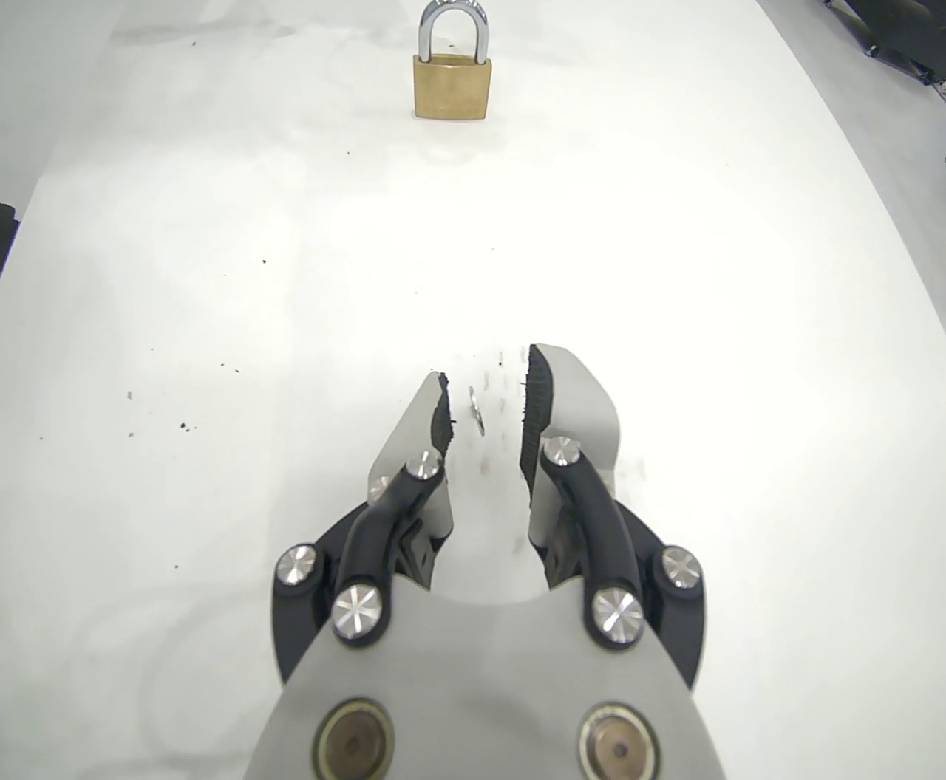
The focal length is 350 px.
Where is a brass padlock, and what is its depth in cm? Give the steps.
Pixel: (451, 85)
Edge pixels: (413, 59), (488, 59)
Apparent span = 488 - 413 = 75 px
Real span ~ 4.2 cm
Depth = focal length * real span / apparent span = 350 * 4.2 / 75 = 19.6 cm
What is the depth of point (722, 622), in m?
0.141
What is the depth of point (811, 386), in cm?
18.8
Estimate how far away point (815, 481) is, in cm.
16.8
